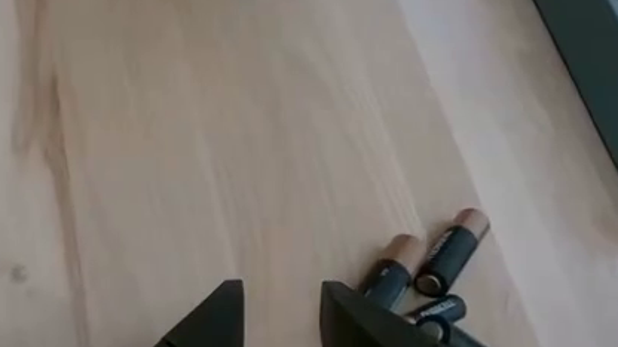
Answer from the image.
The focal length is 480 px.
Do you know how wide the dark battery at (455, 246) is? A rough figure will do.

approximately 13 millimeters

Estimate the distance between the camera and the dark battery at (455, 246). A rough figure will do.

approximately 184 millimeters

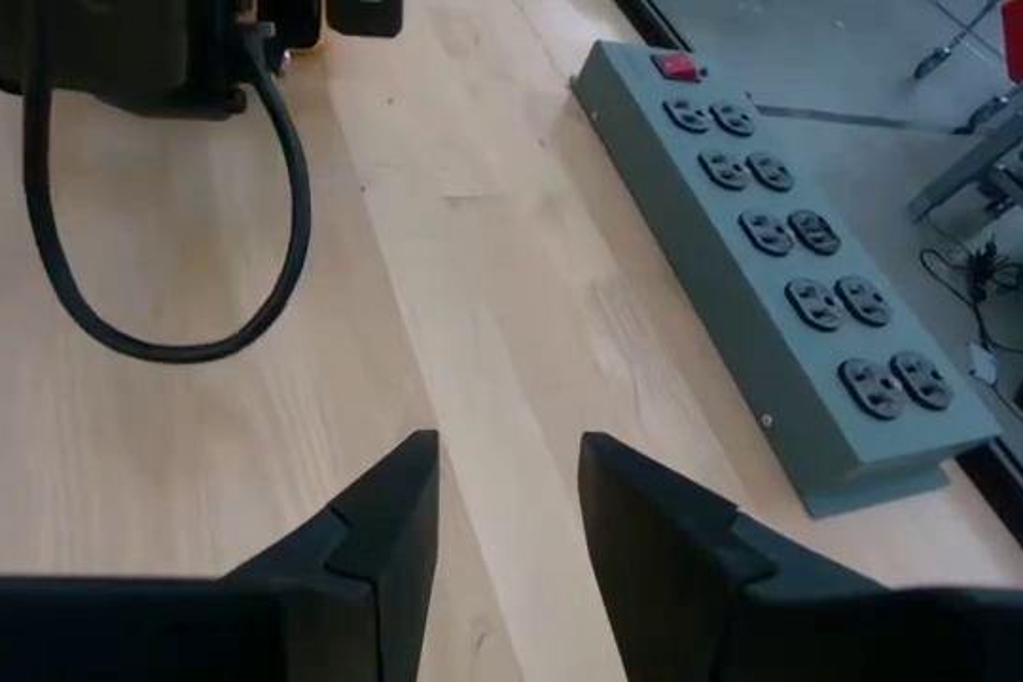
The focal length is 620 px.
Estimate the distance between the camera and the grey power strip. A rough figure will do.

approximately 285 millimeters

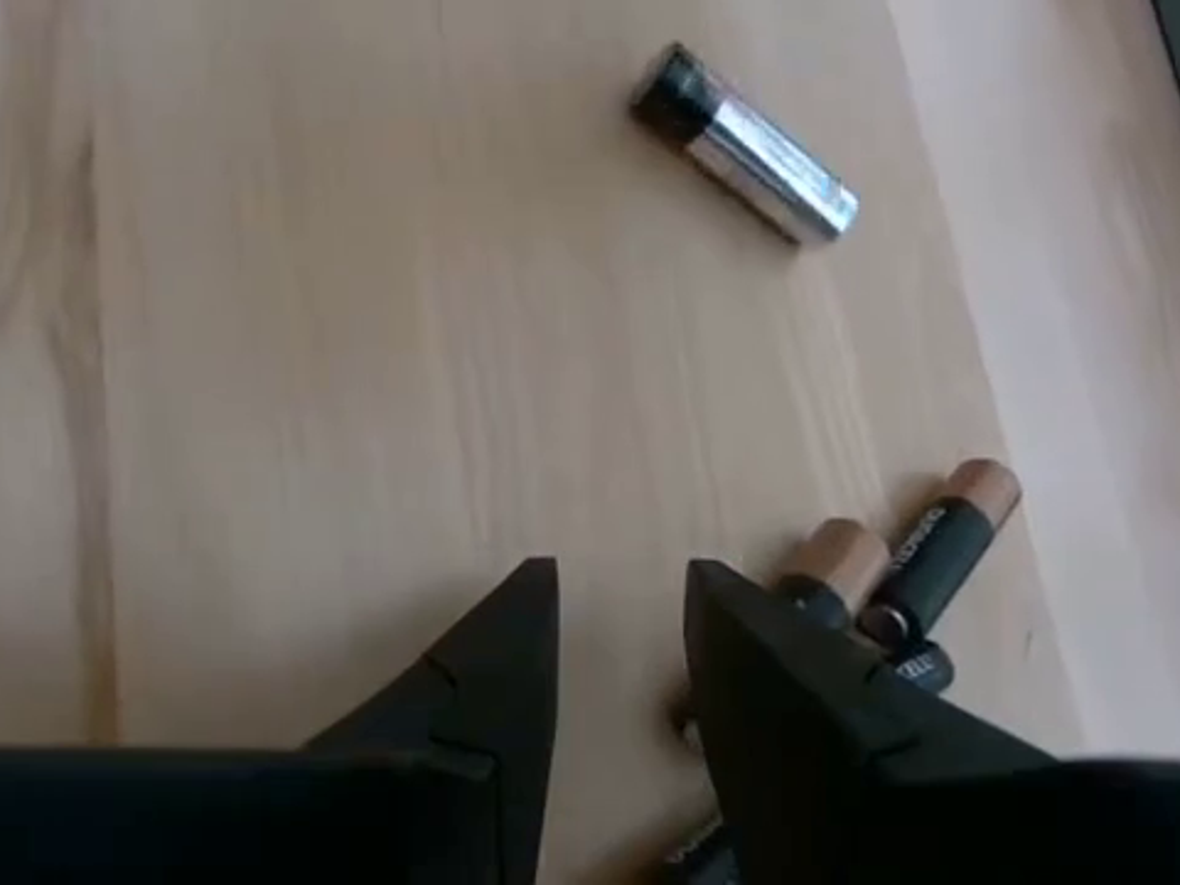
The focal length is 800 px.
Estimate the distance between the camera and the battery at (689, 109). A rough figure will do.

approximately 147 millimeters

